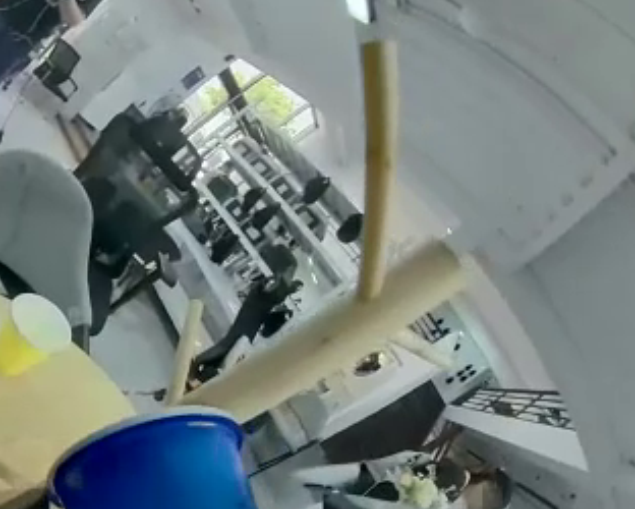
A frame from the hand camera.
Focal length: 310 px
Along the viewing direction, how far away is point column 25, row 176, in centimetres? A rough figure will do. around 49 centimetres
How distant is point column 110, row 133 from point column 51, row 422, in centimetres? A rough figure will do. around 128 centimetres
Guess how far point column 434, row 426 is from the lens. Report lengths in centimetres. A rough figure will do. around 669 centimetres
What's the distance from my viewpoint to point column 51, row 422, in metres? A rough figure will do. around 0.21 metres
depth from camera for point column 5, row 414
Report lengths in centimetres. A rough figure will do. around 16 centimetres
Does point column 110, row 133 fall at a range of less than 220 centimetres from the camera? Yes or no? yes
